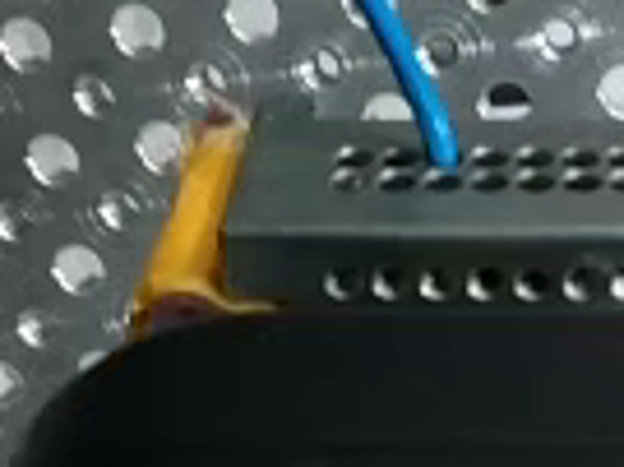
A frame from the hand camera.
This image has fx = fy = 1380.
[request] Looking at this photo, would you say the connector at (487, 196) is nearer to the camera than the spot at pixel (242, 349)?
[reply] no
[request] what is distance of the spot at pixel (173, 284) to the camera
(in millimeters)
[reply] approximately 115 millimeters
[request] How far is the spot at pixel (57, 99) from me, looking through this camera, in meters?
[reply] approximately 0.245 meters
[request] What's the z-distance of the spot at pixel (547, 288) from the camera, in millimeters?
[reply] approximately 112 millimeters
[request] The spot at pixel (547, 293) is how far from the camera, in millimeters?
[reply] approximately 112 millimeters
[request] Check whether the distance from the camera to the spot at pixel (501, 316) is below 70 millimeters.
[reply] no
